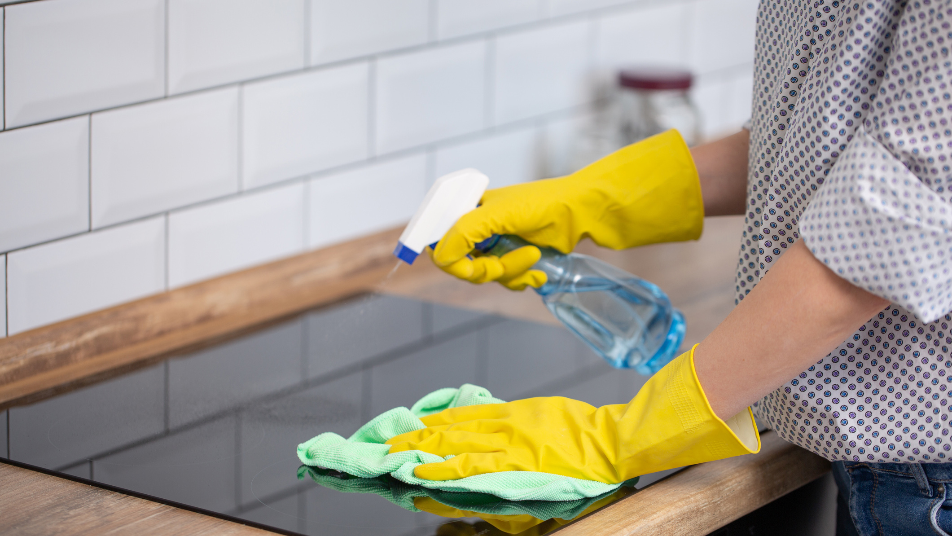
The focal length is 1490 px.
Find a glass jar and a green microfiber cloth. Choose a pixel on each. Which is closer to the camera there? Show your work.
Glass jar: at (656, 104), depth: about 175.0 cm
Green microfiber cloth: at (403, 463), depth: about 101.0 cm
Compare the depths: 101.0 < 175.0
Closer: green microfiber cloth
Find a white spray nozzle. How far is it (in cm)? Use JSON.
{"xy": [441, 210], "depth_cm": 109.9}
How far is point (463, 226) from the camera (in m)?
1.099
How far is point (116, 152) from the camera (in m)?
1.222
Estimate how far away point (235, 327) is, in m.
1.328
